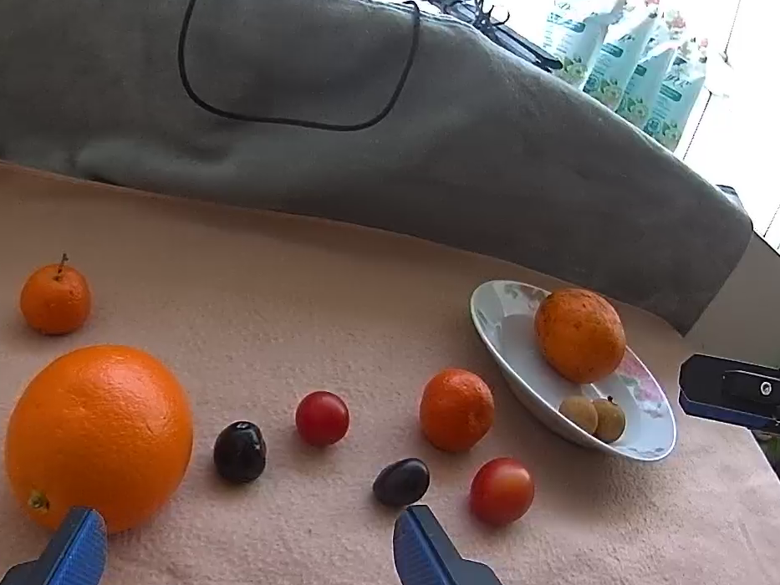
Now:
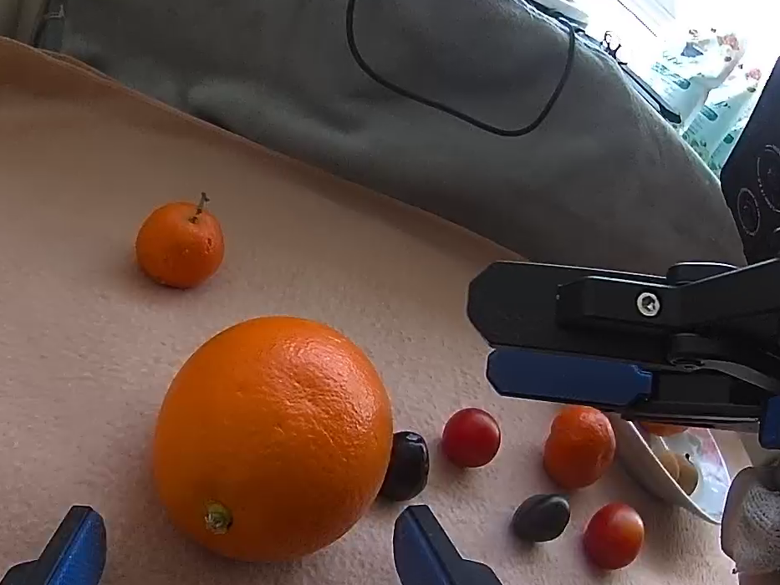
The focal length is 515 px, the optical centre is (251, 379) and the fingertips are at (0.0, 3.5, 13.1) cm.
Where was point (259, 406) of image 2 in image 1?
[46, 416]
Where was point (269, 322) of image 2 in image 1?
[77, 352]
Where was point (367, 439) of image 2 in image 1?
[134, 429]
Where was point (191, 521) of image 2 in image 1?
[27, 507]
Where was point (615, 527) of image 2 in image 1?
[499, 483]
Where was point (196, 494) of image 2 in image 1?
[22, 486]
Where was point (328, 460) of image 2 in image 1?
[99, 449]
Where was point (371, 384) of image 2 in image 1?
[158, 386]
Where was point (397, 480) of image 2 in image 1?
[241, 465]
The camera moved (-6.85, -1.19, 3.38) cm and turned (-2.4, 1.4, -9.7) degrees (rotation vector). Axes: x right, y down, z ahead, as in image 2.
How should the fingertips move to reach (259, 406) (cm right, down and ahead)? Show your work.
Same point in image 1: (46, 416)
Lens distortion: small
Without the rotation = (46, 416) rotated by (2.4, -1.4, 9.7) degrees = (30, 358)
Disparity in x = 30 − 259 = -229 px
Pixels from centre = 30 − 251 = -221 px
Depth = (focal length × move right − pixels from centre × move ahead) ÷ disparity = (515 × (-6.85) − (-221) × 3.38) ÷ (-229) = (-3527.75 − (-746.98)) ÷ (-229) = -2780.77 ÷ (-229) = 12.1 cm
Right of the camera = (x − centre x) × depth ÷ focal length = (259 − 251) × 12.1 ÷ 515 = 0.2 cm
Down from the camera = (y − centre y) × depth ÷ focal length = (406 − 379) × 12.1 ÷ 515 = 0.6 cm
From the fingertips = (right, down, depth) − fingertips = (0.2, 0.6, 12.1) − (0.0, 3.5, 13.1) = (0.2, -2.9, -1.0) cm
If I closed now, would that point be between the fingertips? no
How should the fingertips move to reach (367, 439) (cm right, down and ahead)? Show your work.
Same point in image 1: (134, 429)
Lens distortion: small
Without the rotation = (134, 429) rotated by (2.4, -1.4, 9.7) degrees = (116, 386)
Disparity in x = 116 − 367 = -251 px
Pixels from centre = 116 − 251 = -135 px
Depth = (focal length × move right − pixels from centre × move ahead) ÷ disparity = (515 × (-6.85) − (-135) × 3.38) ÷ (-251) = (-3527.75 − (-456.3)) ÷ (-251) = -3071.45 ÷ (-251) = 12.2 cm
Right of the camera = (x − centre x) × depth ÷ focal length = (367 − 251) × 12.2 ÷ 515 = 2.7 cm
Down from the camera = (y − centre y) × depth ÷ focal length = (439 − 379) × 12.2 ÷ 515 = 1.4 cm
From the fingertips = (right, down, depth) − fingertips = (2.7, 1.4, 12.2) − (0.0, 3.5, 13.1) = (2.7, -2.1, -0.9) cm
If I closed now, would that point be between the fingertips? no
